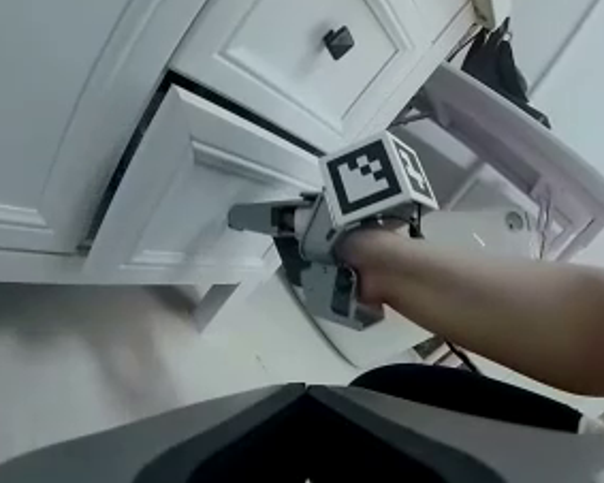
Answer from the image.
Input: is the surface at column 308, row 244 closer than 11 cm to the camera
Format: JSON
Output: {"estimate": false}
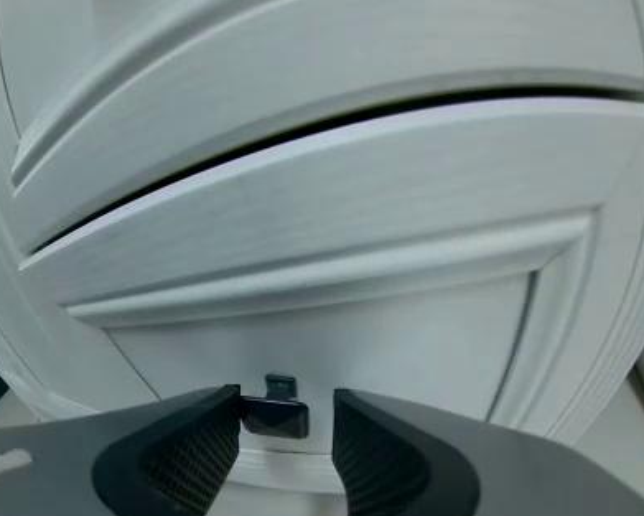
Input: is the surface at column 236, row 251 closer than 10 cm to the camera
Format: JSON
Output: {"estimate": true}
